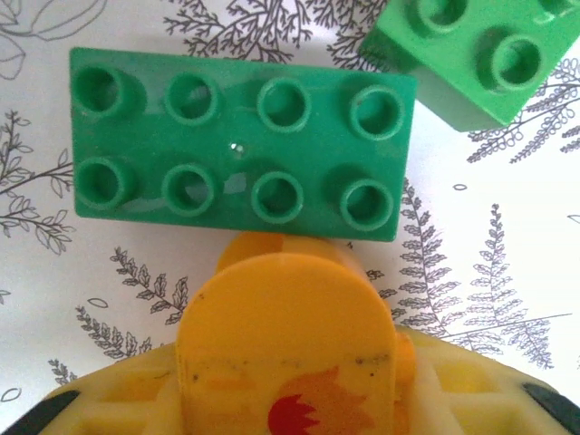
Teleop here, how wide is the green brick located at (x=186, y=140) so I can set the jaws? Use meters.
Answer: I'd put it at 0.031 meters.
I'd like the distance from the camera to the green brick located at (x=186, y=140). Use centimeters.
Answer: Around 6.5 centimeters.
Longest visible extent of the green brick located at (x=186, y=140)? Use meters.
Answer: Around 0.062 meters, longest side.
